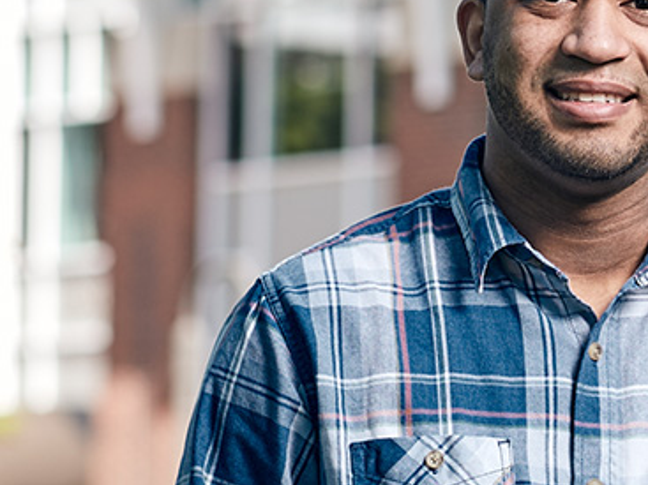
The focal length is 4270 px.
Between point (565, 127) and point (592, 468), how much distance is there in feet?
0.97

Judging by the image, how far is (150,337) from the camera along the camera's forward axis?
138 ft

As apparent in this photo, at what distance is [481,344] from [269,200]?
37.1 metres

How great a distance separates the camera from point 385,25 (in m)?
40.1

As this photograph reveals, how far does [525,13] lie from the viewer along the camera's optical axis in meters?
3.70

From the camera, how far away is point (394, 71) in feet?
130

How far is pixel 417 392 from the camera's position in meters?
3.70

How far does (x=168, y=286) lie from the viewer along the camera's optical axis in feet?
137

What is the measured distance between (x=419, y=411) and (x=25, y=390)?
4056cm

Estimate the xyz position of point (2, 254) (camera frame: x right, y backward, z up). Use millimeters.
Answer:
(-3272, -44344, -129)

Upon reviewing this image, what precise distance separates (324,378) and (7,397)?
40.4 m

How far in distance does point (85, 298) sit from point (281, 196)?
3636 mm

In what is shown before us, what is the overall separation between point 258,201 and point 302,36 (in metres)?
1.64

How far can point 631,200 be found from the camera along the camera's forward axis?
3759mm

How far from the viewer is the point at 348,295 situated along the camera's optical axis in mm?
3739

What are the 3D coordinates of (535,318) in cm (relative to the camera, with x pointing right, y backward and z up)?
(19, -375, -7)

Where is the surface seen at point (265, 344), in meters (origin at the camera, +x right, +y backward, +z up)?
(-0.05, -3.73, -0.09)

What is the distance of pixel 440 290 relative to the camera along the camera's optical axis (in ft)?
12.4
